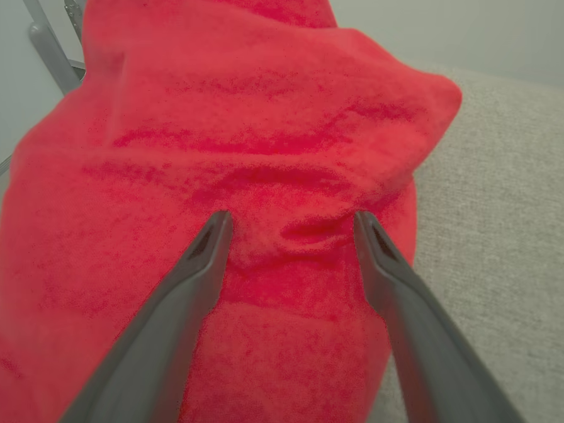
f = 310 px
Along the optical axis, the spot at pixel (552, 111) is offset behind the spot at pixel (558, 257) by 85 millimetres.
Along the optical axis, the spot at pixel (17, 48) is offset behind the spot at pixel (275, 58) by 374 millimetres.
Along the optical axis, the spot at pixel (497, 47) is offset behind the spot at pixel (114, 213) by 330 millimetres.
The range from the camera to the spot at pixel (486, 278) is 134 millimetres.
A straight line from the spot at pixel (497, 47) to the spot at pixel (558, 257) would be 456 millimetres long.
